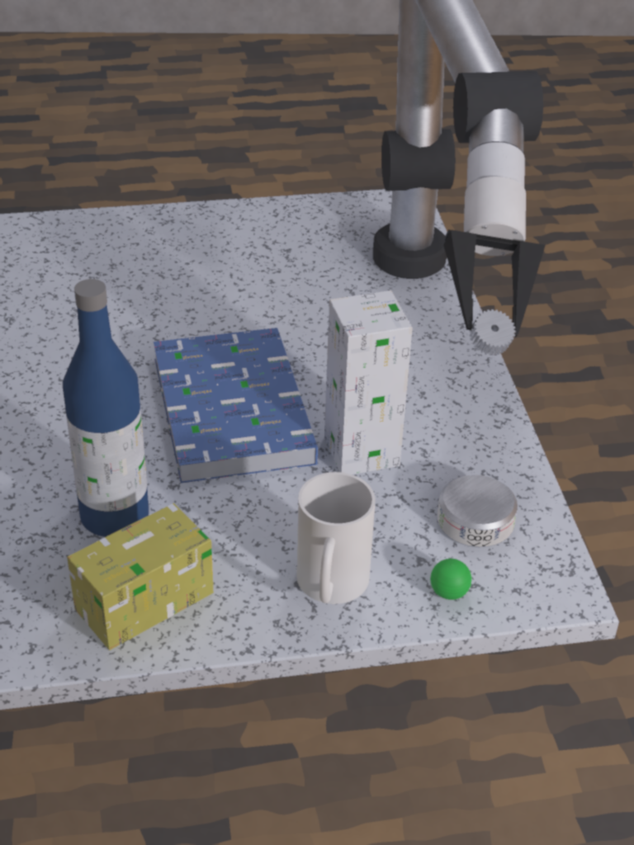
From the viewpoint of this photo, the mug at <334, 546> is 1.3 m away.
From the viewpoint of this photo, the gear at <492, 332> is 1.3 m away.
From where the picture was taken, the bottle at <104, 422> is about 1.3 m away.
